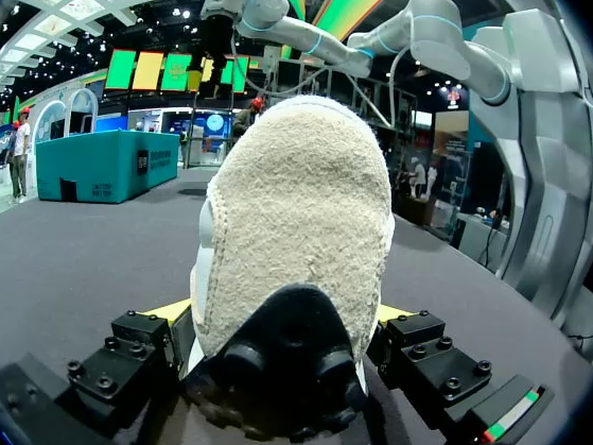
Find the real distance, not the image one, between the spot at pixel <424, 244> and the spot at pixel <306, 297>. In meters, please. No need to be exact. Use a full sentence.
The vector from the spot at pixel <424, 244> to the spot at pixel <306, 297> has a length of 0.36m.

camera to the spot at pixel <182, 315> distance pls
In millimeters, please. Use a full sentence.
The depth of the spot at pixel <182, 315> is 83mm.

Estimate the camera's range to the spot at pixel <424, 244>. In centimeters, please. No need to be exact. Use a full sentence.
From the viewpoint of this photo, the spot at pixel <424, 244> is 34cm away.

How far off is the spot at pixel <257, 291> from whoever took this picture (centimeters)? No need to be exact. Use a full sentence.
Looking through the camera, the spot at pixel <257, 291> is about 7cm away.

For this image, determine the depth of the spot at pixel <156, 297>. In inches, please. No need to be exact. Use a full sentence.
From the lens, the spot at pixel <156, 297> is about 5in away.

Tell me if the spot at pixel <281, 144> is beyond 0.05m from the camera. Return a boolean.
true

